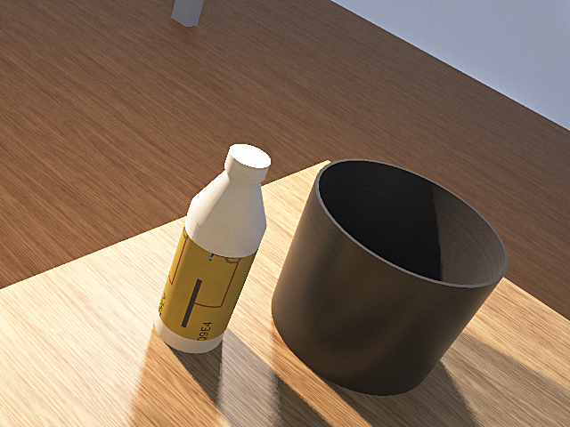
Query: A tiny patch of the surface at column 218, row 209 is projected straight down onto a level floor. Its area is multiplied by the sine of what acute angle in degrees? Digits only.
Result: 26
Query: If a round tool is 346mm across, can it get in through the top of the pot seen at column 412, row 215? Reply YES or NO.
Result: NO
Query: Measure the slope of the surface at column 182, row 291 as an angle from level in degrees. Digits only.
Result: 90
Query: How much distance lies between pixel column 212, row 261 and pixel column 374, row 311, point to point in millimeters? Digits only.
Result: 130
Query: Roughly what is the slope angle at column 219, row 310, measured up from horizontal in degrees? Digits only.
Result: 90
